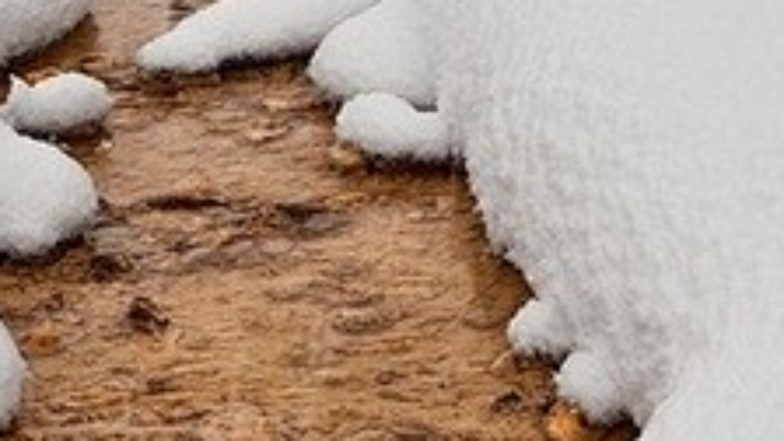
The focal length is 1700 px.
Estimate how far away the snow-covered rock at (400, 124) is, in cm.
356.2
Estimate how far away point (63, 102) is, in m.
3.750
